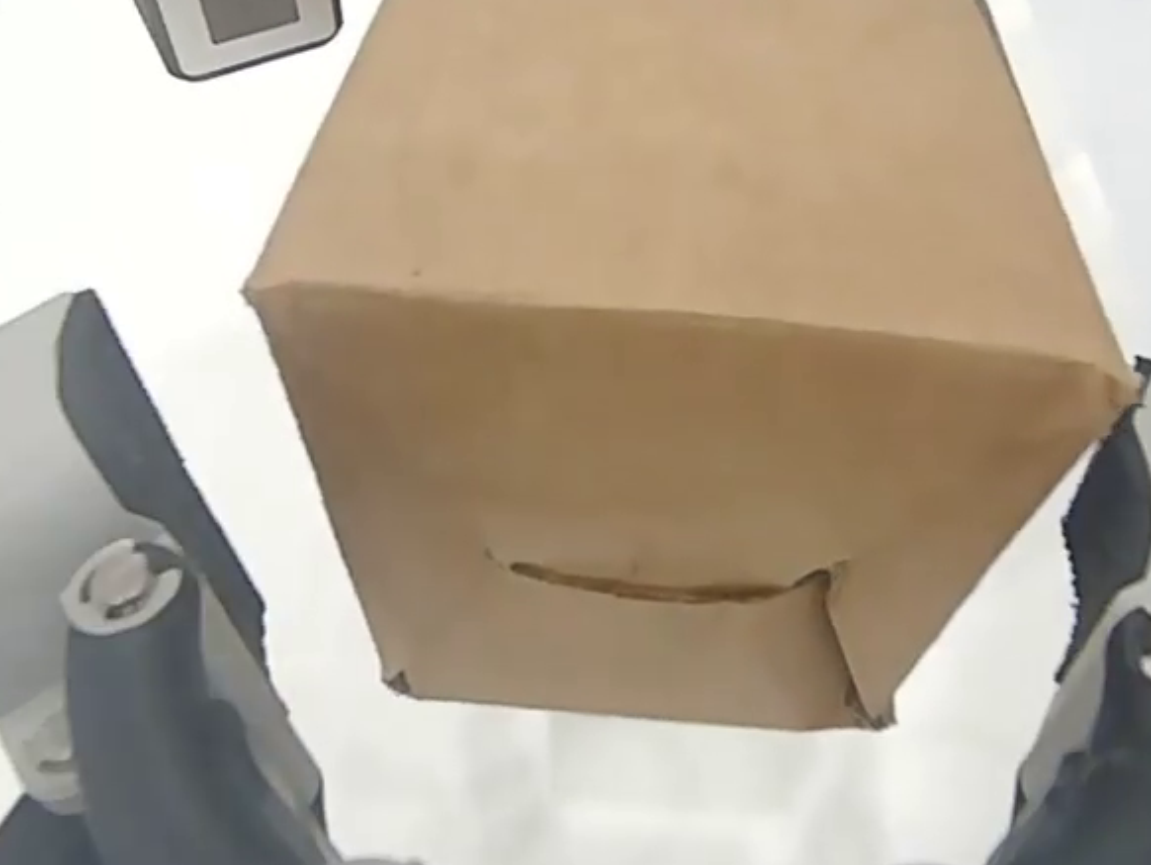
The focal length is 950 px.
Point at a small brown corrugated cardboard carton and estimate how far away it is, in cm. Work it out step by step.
Location: (673, 297)
Edge pixels: (250, 282), (1121, 357)
Size in the image = √((1121 − 250)² + (357 − 282)²) = 874 px
Actual size ≈ 8.4 cm
Depth = focal length × actual size ÷ size in the image = 950 × 8.4 ÷ 874 = 9.1 cm
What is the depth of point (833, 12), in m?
0.124
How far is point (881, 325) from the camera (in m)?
0.091
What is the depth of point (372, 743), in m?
0.304
